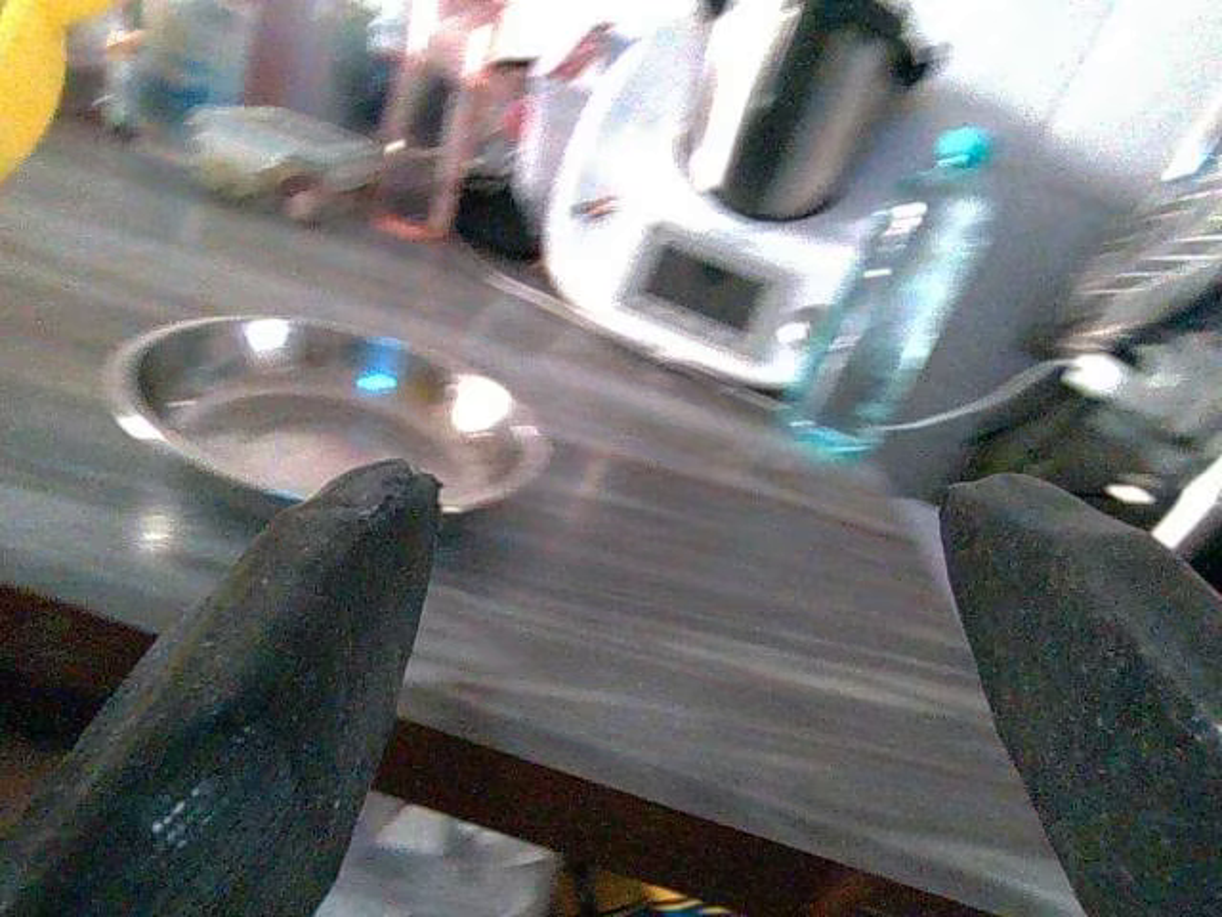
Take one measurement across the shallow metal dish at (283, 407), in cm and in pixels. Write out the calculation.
Actual size ~ 16.0 cm
Edge pixels: (109, 392), (539, 430)
Size in pixels = sqrt((539 - 109)**2 + (430 - 392)**2) = 432 px
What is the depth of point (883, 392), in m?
0.546
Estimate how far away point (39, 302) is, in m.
0.353
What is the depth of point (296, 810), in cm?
6.5
